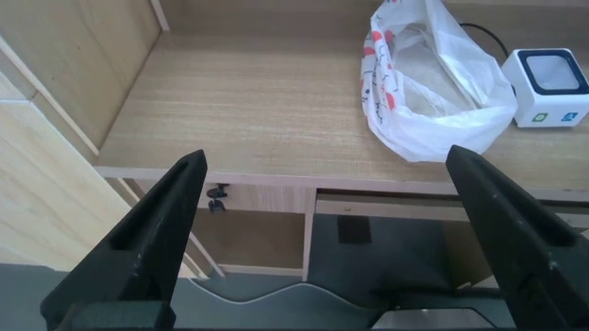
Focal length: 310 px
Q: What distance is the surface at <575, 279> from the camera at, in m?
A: ~0.069 metres
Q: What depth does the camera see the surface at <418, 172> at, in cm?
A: ~41.6 centimetres
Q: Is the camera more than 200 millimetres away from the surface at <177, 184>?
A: nope
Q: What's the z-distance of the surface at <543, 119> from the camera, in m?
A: ~0.446 metres
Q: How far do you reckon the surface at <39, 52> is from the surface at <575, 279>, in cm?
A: ~45.4 centimetres
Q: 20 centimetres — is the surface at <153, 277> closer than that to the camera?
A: yep
